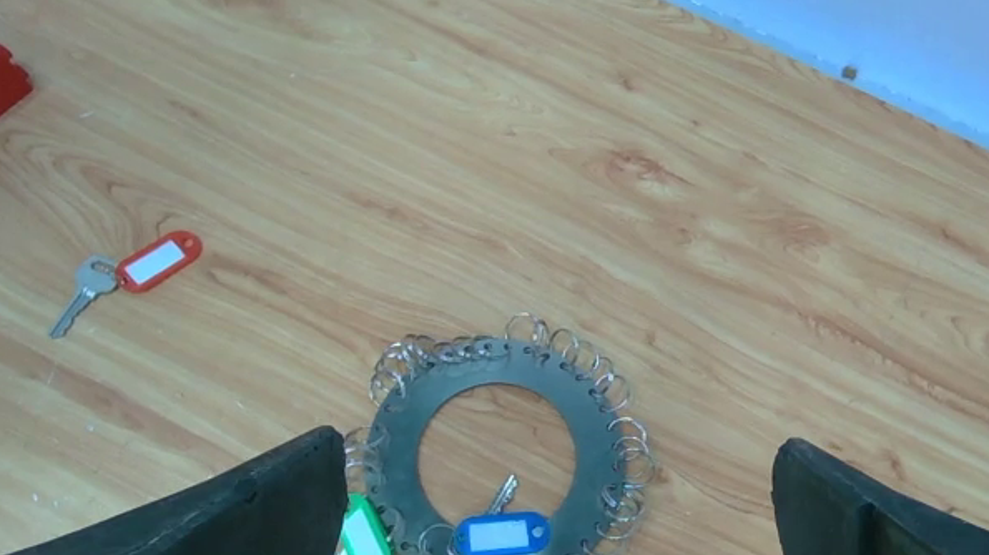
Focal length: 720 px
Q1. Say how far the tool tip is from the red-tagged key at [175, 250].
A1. 35.8 cm

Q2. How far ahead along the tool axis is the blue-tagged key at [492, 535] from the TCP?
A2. 8.4 cm

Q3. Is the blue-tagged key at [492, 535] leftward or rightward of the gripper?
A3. left

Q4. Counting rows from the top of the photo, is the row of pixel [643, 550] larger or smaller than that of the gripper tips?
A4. larger

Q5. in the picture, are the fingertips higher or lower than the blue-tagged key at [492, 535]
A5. higher

